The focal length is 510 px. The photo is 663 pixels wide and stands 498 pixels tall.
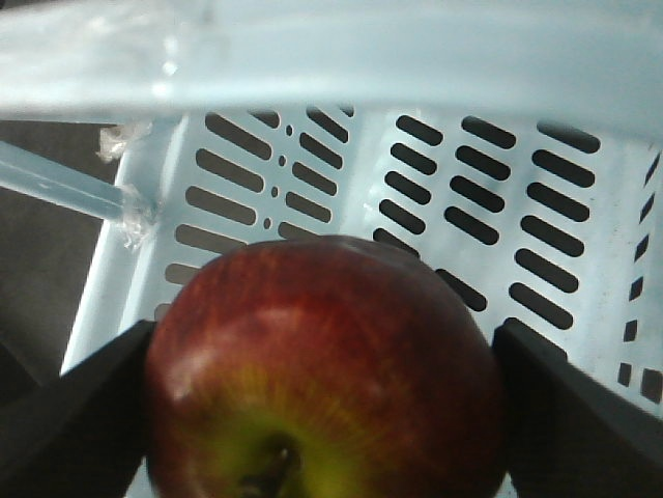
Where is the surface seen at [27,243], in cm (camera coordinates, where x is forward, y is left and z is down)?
(47.1, 28.4, 0.8)

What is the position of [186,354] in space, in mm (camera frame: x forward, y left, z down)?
(86, 25, 20)

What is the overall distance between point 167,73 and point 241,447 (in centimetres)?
6.0

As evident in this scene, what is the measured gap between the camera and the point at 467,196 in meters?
0.282

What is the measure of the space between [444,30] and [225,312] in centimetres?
5.6

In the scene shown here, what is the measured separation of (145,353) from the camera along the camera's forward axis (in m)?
0.103

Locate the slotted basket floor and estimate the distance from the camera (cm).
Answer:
(497,176), 27.7 cm

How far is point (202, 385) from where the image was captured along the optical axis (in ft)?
0.276

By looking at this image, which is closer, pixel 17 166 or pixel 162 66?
pixel 162 66

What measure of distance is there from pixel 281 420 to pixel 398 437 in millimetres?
19

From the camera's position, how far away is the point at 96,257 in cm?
18.5

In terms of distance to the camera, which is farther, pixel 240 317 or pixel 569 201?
pixel 569 201

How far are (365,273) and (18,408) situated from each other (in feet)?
0.190

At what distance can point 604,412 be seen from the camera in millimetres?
82

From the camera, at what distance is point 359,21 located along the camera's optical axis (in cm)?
6.1

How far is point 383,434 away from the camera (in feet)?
0.260

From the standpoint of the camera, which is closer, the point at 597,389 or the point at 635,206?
the point at 597,389

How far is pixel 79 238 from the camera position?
451 millimetres
